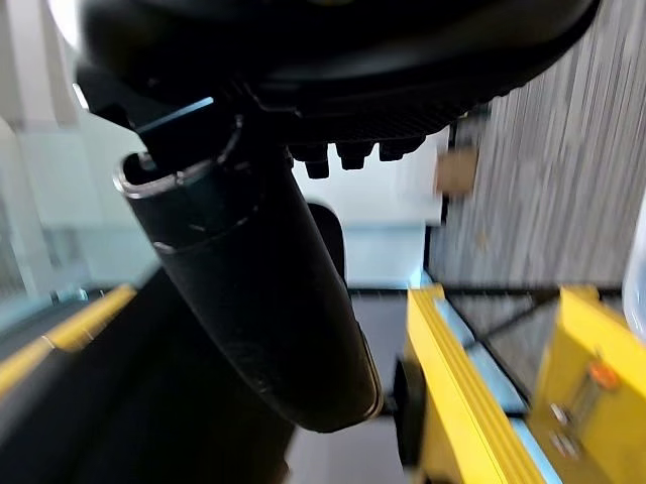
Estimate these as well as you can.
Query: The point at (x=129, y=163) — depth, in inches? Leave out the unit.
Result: 3.3
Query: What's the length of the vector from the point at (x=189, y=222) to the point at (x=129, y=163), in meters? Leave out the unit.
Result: 0.026
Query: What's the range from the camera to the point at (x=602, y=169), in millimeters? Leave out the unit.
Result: 873
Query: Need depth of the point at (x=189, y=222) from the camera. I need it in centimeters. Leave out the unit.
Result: 7.6
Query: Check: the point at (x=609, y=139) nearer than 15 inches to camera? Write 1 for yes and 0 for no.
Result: 0
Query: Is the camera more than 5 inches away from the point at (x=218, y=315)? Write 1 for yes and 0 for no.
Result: 0
